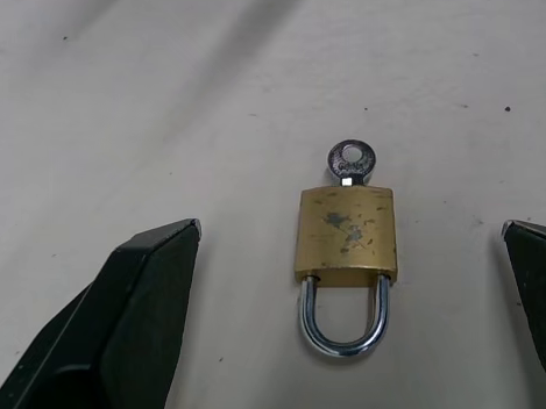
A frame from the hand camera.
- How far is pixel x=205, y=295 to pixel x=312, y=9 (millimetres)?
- 111 millimeters.
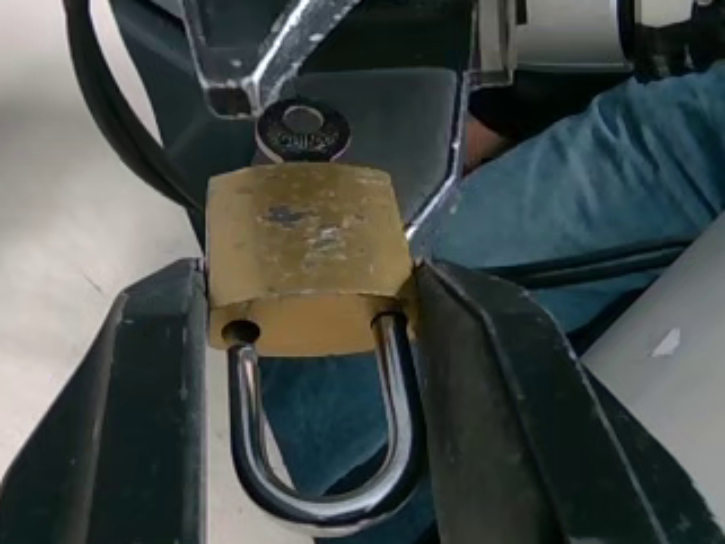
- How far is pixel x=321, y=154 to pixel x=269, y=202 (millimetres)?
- 20 millimeters.
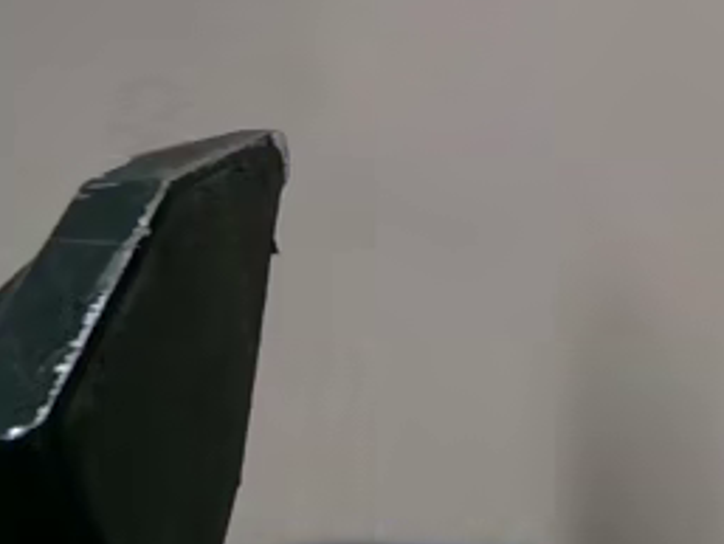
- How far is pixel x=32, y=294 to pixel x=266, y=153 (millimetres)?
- 30 millimeters.
